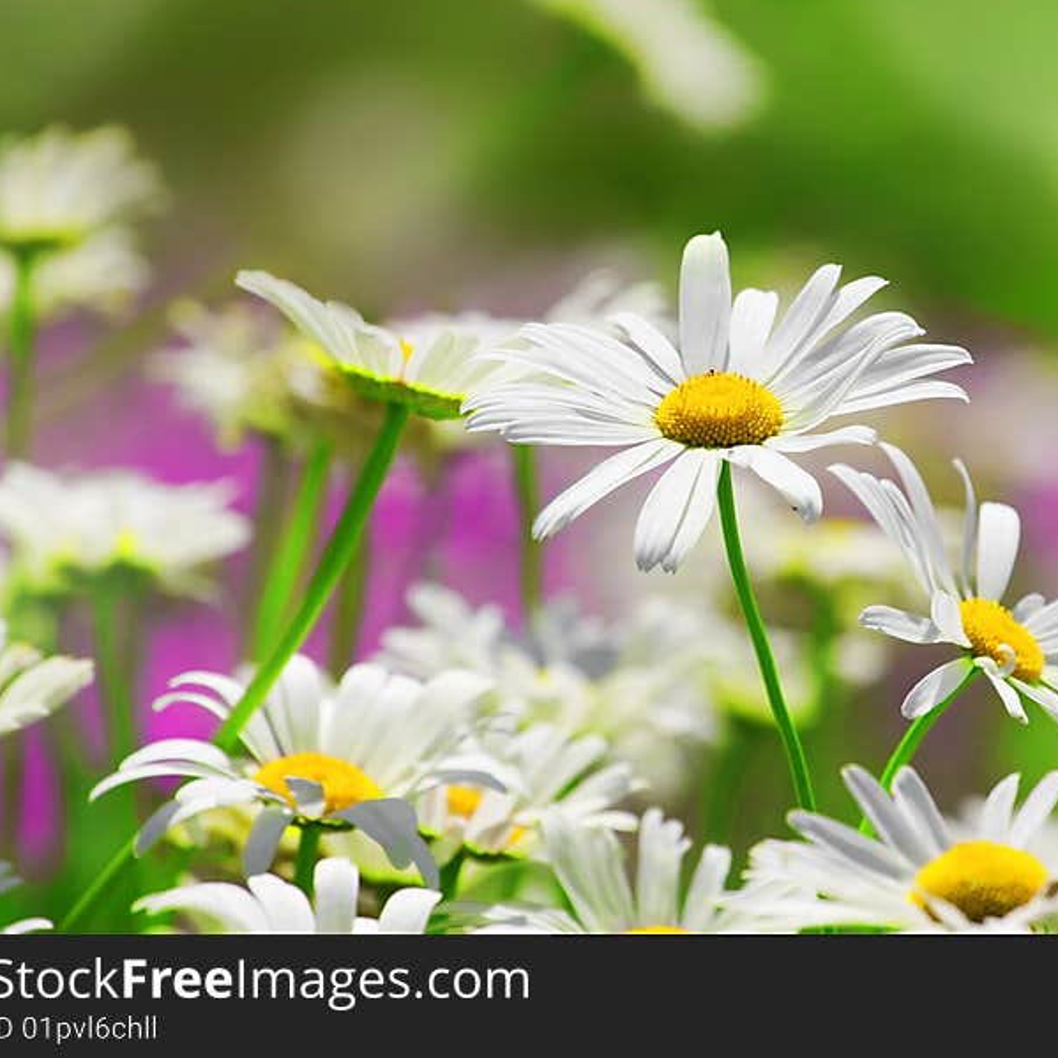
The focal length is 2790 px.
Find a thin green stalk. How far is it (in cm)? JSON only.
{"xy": [297, 624], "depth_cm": 34.4}
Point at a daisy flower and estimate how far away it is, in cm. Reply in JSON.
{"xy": [710, 396], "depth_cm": 33.8}
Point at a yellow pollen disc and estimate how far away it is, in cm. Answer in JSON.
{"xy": [979, 878], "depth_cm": 31.4}
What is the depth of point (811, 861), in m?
0.300
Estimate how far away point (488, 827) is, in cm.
36.4
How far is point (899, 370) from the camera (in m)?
0.335
